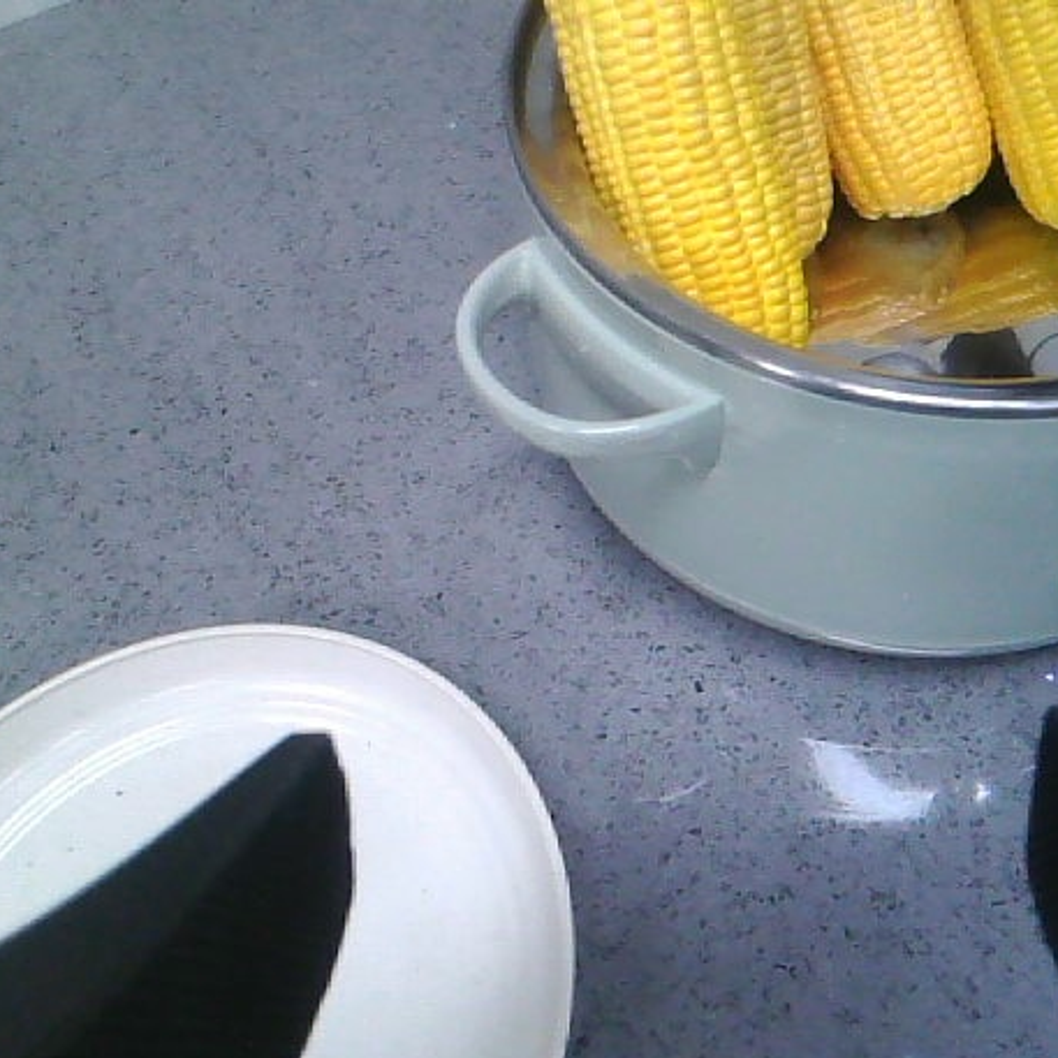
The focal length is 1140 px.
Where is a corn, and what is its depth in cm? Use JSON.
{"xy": [904, 98], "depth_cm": 34.7}
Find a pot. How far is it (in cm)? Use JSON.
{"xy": [954, 496], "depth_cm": 26.4}
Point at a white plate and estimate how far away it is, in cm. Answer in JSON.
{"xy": [445, 1012], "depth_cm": 29.5}
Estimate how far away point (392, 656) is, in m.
0.329
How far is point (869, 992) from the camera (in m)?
0.303
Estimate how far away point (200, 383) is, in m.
0.424
